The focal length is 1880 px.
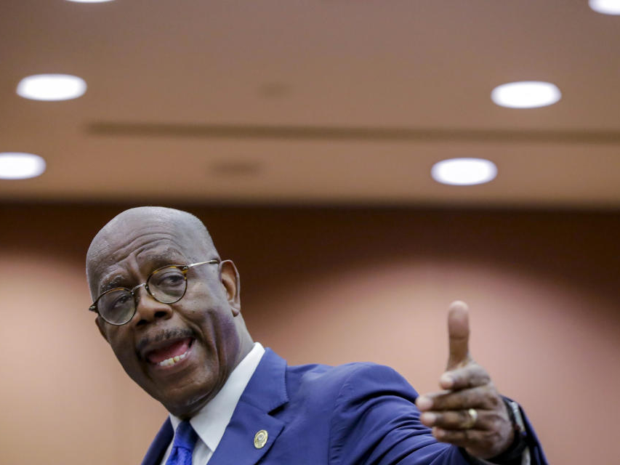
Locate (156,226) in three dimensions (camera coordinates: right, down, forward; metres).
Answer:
(-0.31, -0.01, 3.77)

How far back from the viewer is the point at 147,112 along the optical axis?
8.86 m

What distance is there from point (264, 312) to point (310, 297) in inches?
12.1

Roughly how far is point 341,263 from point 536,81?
348cm

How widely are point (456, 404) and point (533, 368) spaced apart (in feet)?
30.5

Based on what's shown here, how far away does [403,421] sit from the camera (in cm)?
309

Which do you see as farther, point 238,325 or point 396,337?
point 396,337

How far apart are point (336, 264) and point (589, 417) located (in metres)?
1.80

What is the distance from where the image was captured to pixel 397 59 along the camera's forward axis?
25.3 ft

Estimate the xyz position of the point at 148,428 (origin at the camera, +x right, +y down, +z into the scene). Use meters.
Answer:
(-0.94, 1.14, 10.97)

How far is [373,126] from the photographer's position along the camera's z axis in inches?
361

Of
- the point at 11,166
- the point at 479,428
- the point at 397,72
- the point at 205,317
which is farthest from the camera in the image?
the point at 11,166

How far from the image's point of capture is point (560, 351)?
11.7 metres

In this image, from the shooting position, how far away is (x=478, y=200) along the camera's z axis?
11658mm

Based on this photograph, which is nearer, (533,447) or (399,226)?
(533,447)

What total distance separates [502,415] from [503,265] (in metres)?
9.45

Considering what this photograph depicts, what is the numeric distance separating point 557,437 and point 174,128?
3.51 m

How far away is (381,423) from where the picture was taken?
3101mm

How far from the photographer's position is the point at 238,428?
348 cm

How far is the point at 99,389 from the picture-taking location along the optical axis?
11.1 meters

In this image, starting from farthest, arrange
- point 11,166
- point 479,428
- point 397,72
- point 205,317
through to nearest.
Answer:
point 11,166 → point 397,72 → point 205,317 → point 479,428

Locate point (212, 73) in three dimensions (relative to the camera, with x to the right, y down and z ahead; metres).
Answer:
(-0.41, -0.67, 7.96)

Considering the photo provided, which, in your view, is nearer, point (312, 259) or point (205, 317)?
point (205, 317)
